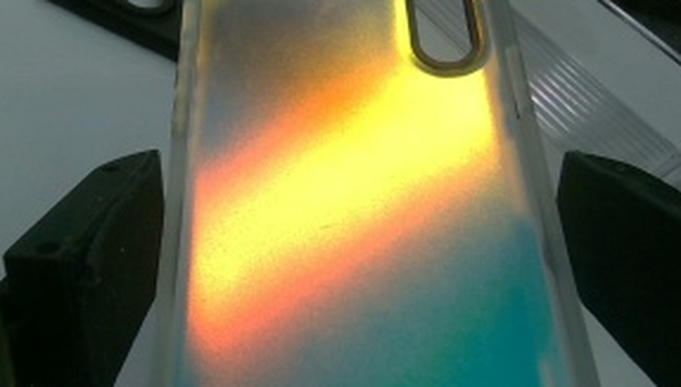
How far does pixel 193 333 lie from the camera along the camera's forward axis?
0.082 meters

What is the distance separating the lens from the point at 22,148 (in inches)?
6.90

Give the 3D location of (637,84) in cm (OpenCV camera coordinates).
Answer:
(19.6, -7.3, 35.0)

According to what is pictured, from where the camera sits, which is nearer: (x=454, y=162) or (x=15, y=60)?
(x=454, y=162)

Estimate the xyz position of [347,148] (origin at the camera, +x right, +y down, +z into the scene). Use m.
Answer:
(0.001, -0.008, 0.093)

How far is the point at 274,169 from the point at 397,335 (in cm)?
3.5

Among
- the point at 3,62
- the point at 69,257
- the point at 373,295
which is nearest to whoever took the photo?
the point at 69,257

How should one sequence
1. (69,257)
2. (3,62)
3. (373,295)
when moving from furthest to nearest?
(3,62), (373,295), (69,257)

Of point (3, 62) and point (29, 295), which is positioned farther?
point (3, 62)

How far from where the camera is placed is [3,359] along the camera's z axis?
0.175ft

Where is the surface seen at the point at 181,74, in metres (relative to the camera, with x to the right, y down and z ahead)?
(-0.031, -0.023, 0.097)

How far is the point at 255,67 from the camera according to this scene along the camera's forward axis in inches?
3.86

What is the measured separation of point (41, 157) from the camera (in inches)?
6.92

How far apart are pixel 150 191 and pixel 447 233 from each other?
5.1cm

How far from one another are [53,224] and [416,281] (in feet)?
0.182

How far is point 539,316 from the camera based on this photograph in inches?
3.30

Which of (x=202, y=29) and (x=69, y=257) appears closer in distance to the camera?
(x=69, y=257)

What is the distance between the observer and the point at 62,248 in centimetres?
6.4

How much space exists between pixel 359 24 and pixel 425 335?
2.36 inches

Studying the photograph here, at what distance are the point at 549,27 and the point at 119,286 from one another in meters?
0.366

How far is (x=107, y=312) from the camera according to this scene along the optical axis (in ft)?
0.238

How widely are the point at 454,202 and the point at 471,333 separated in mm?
21

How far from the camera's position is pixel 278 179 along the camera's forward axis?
0.091 metres
